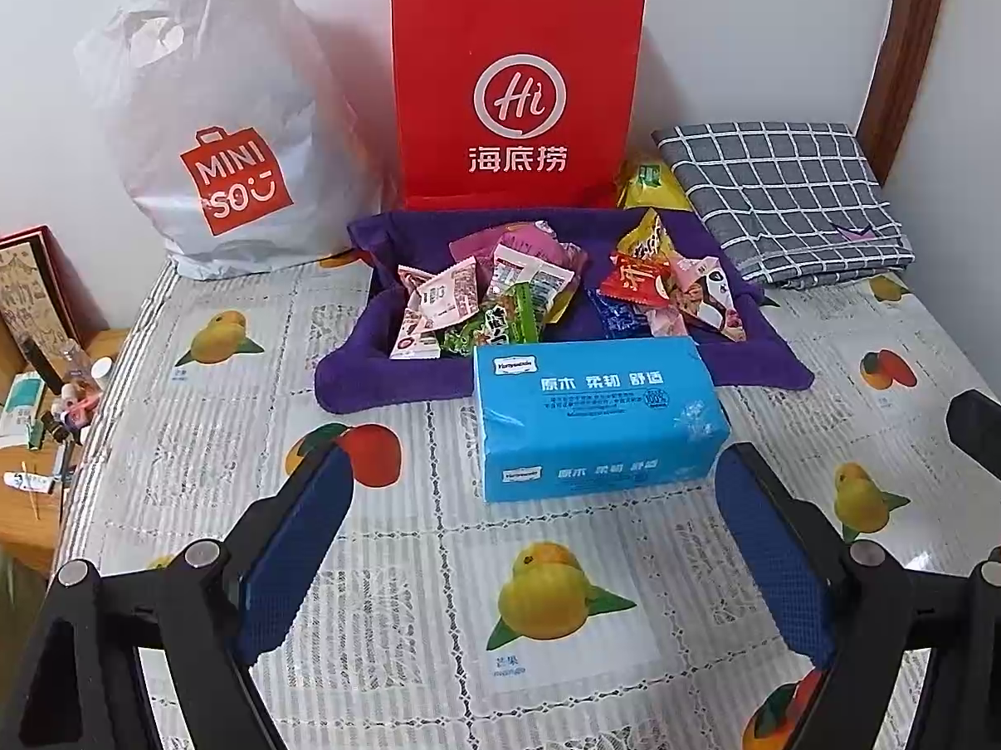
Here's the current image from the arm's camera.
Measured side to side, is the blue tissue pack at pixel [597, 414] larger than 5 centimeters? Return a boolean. true
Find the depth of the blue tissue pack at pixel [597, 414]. 0.296 meters
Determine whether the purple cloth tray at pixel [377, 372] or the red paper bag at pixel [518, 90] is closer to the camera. the purple cloth tray
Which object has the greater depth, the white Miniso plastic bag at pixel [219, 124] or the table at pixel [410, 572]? the white Miniso plastic bag
